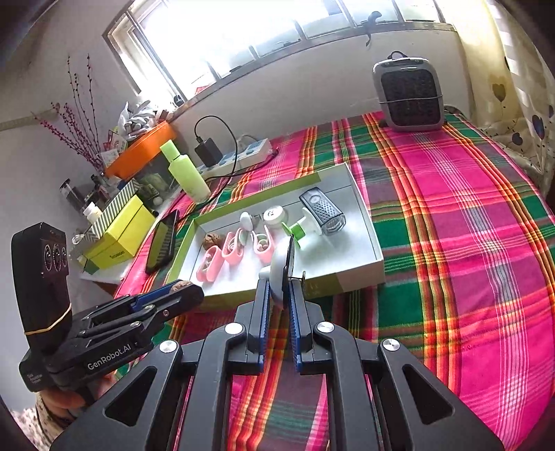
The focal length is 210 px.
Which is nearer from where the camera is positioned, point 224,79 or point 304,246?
point 304,246

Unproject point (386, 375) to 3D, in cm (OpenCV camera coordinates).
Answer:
(3.8, 4.9, 5.4)

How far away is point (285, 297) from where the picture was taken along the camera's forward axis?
11.2 cm

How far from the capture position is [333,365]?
0.060 metres

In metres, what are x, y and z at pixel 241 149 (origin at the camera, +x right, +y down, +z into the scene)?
(-0.084, -0.202, 0.483)

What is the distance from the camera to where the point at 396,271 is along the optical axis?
0.161 metres

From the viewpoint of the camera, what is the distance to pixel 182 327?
0.225 metres

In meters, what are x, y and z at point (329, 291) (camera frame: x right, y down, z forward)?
(0.044, 0.049, 0.170)

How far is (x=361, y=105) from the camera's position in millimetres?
468

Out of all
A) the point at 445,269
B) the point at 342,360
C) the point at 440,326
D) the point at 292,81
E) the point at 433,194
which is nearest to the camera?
the point at 342,360

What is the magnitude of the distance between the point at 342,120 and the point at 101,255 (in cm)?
74.4

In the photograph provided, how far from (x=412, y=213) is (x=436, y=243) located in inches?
1.74

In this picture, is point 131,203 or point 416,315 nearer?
point 416,315

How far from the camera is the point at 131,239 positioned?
450mm

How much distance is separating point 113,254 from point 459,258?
674 millimetres

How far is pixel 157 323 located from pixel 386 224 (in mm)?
221

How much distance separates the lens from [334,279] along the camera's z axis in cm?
15.6

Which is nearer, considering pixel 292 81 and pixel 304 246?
pixel 304 246

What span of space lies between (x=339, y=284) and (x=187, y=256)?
21.8 centimetres

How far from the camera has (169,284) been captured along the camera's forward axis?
0.586 feet

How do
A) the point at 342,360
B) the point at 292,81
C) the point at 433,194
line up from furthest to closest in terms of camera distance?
1. the point at 292,81
2. the point at 433,194
3. the point at 342,360

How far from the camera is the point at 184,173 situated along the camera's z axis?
39.7cm

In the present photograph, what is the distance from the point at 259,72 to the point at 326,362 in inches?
24.72
